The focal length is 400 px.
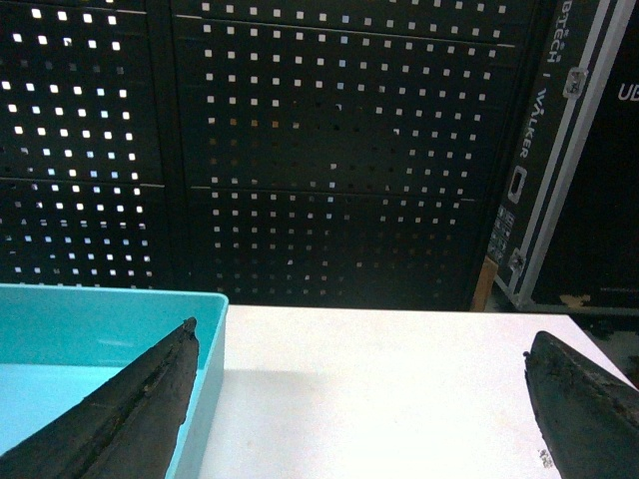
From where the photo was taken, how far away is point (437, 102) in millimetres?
719

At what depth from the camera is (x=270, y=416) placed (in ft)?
1.31

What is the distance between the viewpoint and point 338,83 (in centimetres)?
68.9

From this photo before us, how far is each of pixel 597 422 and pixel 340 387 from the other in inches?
15.18

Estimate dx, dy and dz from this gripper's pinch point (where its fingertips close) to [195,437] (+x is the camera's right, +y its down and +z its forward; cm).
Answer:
(-11.0, 12.3, 20.4)

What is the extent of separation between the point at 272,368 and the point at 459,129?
0.56 metres

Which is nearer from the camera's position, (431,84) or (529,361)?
(529,361)

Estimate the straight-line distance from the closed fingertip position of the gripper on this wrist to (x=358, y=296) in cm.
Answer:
80.1

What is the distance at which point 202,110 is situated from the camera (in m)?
0.69

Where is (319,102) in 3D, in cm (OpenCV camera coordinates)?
(-1.3, -25.5, 70.1)

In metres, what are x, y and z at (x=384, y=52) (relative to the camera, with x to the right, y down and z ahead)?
(0.098, -0.330, 0.672)

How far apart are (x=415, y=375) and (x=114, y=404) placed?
0.44 metres

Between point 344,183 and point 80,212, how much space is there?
1.677 feet

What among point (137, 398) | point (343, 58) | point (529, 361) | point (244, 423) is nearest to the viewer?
point (137, 398)

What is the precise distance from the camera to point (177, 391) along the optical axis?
0.09 m

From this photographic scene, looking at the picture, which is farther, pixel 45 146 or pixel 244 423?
pixel 45 146

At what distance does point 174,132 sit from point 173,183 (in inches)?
3.76

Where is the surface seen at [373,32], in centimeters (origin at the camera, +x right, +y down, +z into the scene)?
(7.8, -35.5, 65.7)

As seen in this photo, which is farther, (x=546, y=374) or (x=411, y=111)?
(x=411, y=111)

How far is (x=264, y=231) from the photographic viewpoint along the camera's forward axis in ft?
2.65

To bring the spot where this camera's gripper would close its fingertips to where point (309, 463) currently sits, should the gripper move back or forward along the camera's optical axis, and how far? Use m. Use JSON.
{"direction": "forward", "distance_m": 0.258}

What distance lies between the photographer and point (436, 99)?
715 millimetres

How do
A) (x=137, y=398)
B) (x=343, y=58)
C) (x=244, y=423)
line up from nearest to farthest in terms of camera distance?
(x=137, y=398) < (x=244, y=423) < (x=343, y=58)

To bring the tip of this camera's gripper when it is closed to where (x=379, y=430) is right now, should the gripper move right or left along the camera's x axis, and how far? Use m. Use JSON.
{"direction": "right", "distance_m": 0.044}

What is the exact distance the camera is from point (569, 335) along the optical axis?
0.55 m

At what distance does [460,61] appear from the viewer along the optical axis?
689mm

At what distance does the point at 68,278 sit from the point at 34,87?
1.234 ft
